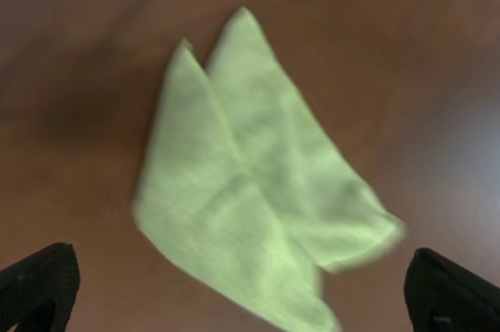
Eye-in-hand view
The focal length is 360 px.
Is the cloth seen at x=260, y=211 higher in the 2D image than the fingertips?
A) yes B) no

A

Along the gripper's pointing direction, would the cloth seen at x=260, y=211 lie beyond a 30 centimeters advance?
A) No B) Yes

A

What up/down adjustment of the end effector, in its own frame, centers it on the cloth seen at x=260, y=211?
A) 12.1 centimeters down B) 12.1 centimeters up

A

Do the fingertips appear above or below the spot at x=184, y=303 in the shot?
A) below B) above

B

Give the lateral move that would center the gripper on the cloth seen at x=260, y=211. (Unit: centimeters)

1.8 centimeters right.

